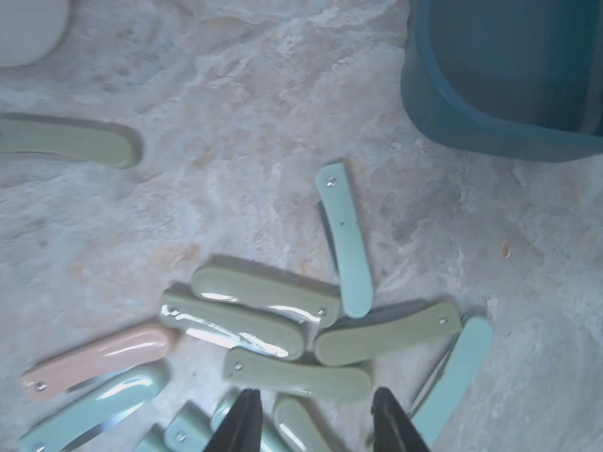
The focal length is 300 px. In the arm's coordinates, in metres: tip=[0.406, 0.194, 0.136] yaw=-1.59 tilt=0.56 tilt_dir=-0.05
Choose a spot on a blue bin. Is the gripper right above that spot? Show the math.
Blue bin: at (575, 51)
Spot straight below the gripper: (312, 322)
Offset right in the image ≈ 0.188 m
Offset up in the image ≈ 0.183 m
Image right, in the arm's axes = (cos(yaw), sin(yaw)) = (cos(-1.59), sin(-1.59)) = (-0.019, -1.000)
Image up, in the arm's axes = (-sin(yaw), cos(yaw)) = (1.000, -0.019)
Move = offset right × image right + offset up × image up = 0.188 × (-0.019, -1.000) + 0.183 × (1.000, -0.019) = (0.179, -0.191) m
Goal = tip + move = (0.406, 0.194) + (0.179, -0.191) = (0.585, 0.003) m
Length of the move = √(0.179² + (-0.191)²) = 0.262 m
Lined up (within 0.02 m)? 0.262 ≥ 0.02, so no
